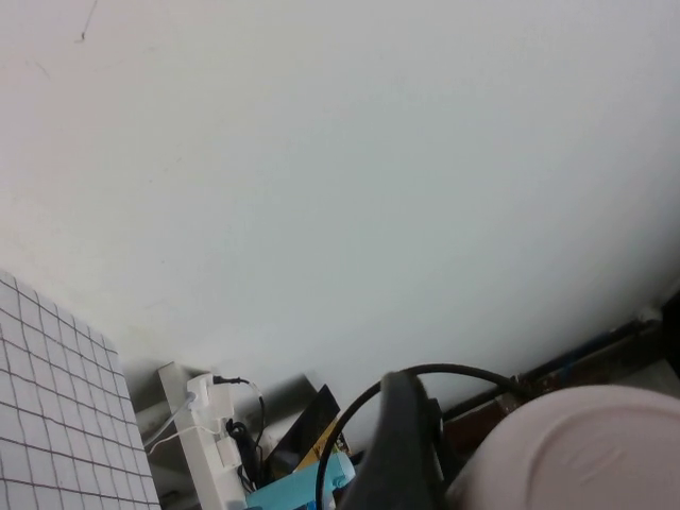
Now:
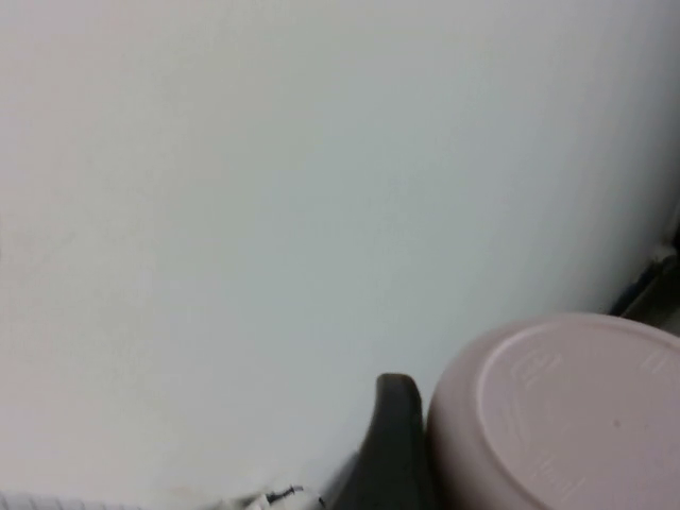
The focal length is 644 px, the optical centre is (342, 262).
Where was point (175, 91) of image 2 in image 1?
out of view
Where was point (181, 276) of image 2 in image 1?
[233, 135]
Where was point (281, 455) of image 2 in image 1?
[239, 346]
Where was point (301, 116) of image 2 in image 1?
[409, 29]
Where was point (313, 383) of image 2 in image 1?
[298, 293]
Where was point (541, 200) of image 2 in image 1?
[573, 215]
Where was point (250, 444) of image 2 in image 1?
[218, 324]
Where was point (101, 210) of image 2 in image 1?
[194, 35]
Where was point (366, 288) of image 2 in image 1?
[384, 226]
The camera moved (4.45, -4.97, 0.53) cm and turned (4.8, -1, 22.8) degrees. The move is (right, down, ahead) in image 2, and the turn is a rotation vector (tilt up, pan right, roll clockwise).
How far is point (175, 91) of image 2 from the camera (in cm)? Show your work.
Same point in image 1: out of view, so can't triangulate
Depth ~ 65.6 cm
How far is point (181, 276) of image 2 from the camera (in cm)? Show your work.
Same point in image 1: (233, 135)
Lens distortion: small
Corrected for the turn = (233, 135) rotated by (-4.8, 1, -22.8) degrees = (216, 238)
Shift in y = 238 - 276 = -38 px
Pixels from centre = 238 - 262 = -24 px
Depth = (focal length * move down - pixels from centre * move ahead) / shift = (644 * (-4.97) - (-24) * 0.53) / (-38) = (-3200.68 - (-12.72)) / (-38) = -3187.96 / (-38) = 83.9 cm
